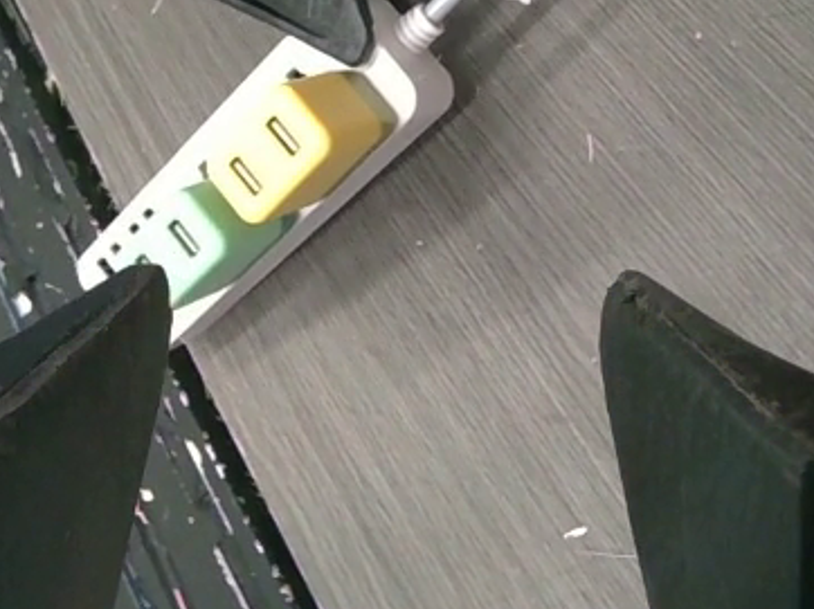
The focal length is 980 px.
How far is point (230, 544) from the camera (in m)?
0.36
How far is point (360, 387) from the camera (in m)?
0.35
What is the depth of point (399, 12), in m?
0.34
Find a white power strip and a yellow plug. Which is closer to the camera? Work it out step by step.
White power strip: pixel (405, 73), depth ≈ 31.2 cm
Yellow plug: pixel (300, 138), depth ≈ 28.2 cm
Depths: 28.2 < 31.2
Closer to the camera: yellow plug
